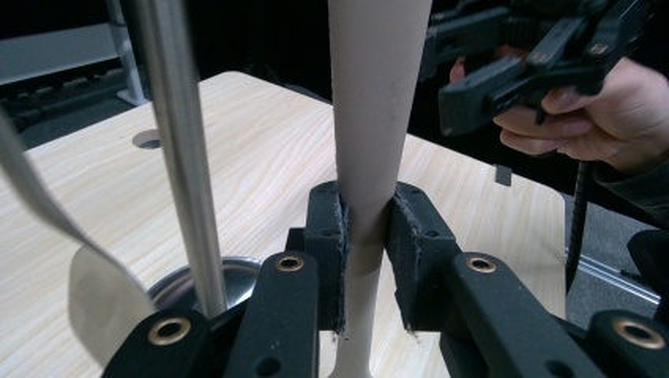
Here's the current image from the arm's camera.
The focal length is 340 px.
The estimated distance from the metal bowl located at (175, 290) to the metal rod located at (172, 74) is 9 inches.
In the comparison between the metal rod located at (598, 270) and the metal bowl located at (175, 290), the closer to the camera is the metal bowl.
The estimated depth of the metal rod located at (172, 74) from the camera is 5 inches.
